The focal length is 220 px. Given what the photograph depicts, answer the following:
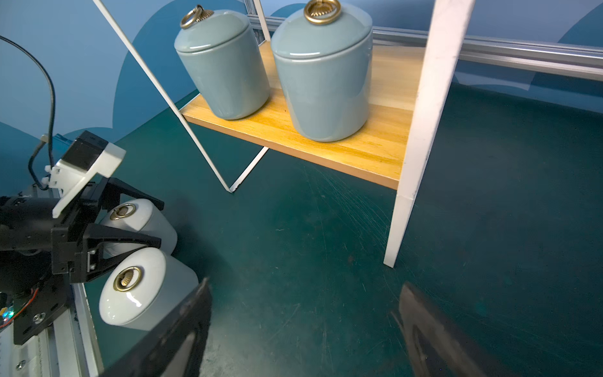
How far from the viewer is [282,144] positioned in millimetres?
209

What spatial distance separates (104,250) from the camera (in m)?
0.272

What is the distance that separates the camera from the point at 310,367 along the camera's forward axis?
0.810 ft

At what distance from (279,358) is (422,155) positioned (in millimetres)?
254

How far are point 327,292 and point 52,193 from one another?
1.152 ft

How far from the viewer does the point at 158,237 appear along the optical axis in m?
0.307

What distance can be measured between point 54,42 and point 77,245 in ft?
1.710

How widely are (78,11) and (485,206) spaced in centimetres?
88.5

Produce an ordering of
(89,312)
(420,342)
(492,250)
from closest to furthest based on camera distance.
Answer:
1. (420,342)
2. (492,250)
3. (89,312)

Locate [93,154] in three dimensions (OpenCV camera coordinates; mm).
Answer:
(-240, -37, 246)

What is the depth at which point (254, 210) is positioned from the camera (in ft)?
1.240

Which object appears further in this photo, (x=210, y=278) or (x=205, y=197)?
(x=205, y=197)

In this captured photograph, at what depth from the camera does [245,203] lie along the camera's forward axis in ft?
1.281

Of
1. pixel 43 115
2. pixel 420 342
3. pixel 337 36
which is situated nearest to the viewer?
pixel 420 342

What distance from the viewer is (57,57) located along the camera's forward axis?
477mm

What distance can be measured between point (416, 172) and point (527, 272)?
244 mm

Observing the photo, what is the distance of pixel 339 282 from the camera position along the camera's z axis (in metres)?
0.291

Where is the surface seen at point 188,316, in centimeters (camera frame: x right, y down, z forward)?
(-4.1, 4.3, 8.1)

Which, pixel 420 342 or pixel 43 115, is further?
pixel 43 115

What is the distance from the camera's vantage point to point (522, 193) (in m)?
0.312

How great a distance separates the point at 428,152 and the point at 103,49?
765 millimetres

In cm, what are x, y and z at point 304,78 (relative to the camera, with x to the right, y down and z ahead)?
(0.2, -7.4, 15.1)

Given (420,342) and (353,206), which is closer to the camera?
(420,342)
